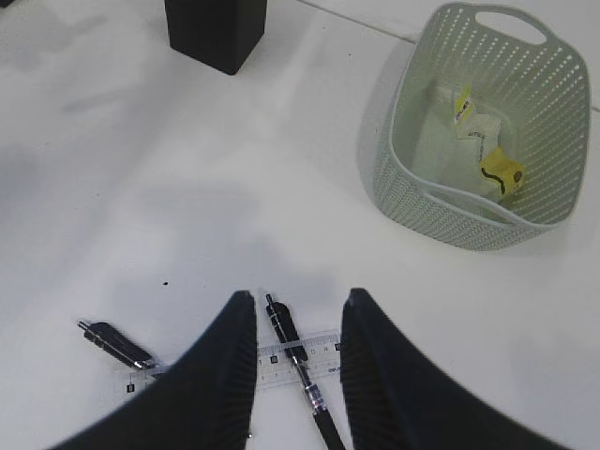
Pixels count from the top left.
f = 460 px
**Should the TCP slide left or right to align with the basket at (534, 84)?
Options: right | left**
right

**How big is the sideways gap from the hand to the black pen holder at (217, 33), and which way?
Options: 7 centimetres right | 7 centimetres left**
7 centimetres left

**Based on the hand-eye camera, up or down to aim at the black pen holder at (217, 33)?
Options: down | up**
up

